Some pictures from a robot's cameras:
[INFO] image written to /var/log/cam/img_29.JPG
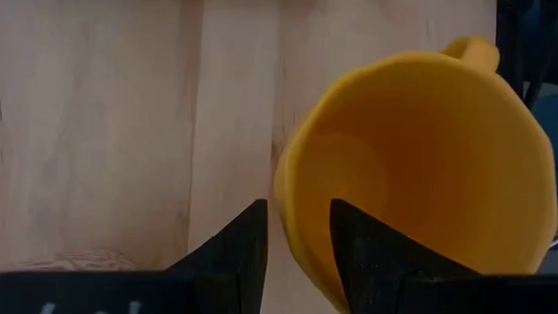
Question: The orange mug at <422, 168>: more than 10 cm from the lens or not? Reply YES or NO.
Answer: YES

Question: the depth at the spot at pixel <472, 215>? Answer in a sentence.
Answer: The z-distance from the camera to the spot at pixel <472, 215> is 12 cm.

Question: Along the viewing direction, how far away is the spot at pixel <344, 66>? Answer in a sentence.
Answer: Seen from the camera, the spot at pixel <344, 66> lies at a depth of 20 cm.

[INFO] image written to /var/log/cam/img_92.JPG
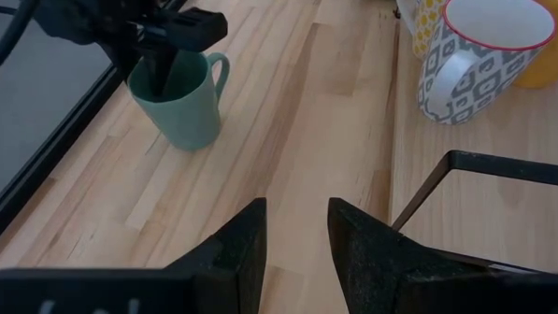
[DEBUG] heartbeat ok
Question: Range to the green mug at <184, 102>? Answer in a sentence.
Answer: From the viewpoint of this photo, the green mug at <184, 102> is 30 cm away.

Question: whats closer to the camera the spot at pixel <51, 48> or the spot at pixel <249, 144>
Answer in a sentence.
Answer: Looking at the spot at pixel <51, 48> and the spot at pixel <249, 144>, the camera sits closer to the spot at pixel <249, 144>.

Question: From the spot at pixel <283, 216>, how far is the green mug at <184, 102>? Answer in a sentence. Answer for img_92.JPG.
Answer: Measured in 3D, the distance from the spot at pixel <283, 216> to the green mug at <184, 102> is 16 cm.

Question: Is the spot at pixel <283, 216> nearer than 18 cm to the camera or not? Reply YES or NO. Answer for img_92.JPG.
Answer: NO

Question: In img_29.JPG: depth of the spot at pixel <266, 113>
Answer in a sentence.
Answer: The spot at pixel <266, 113> lies at roughly 19 cm from the camera.

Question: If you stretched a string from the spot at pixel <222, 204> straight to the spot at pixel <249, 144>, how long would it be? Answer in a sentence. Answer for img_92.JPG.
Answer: The distance separating the spot at pixel <222, 204> and the spot at pixel <249, 144> is roughly 8 cm.

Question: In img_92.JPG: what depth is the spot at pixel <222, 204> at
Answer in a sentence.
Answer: From where the picture was taken, the spot at pixel <222, 204> is about 34 cm away.

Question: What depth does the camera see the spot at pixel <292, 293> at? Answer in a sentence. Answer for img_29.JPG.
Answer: Relative to the camera, the spot at pixel <292, 293> sits at a depth of 19 cm.

